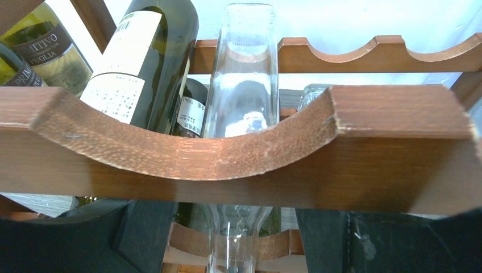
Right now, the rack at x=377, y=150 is 0.104 m from the gripper tips.
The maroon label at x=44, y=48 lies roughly 0.276 m from the fingertips.
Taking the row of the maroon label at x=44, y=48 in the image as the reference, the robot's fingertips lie below it.
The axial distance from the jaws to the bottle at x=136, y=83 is 0.066 m.
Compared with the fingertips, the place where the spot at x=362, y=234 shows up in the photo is lower.
